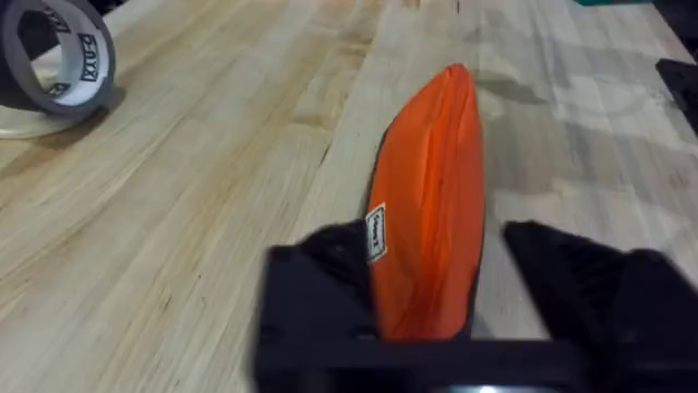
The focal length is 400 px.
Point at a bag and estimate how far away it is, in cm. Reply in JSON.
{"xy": [432, 207], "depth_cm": 19.9}
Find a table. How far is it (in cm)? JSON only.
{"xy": [196, 197], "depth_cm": 30.5}
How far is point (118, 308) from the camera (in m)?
0.241
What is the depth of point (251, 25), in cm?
49.6
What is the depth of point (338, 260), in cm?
13.6
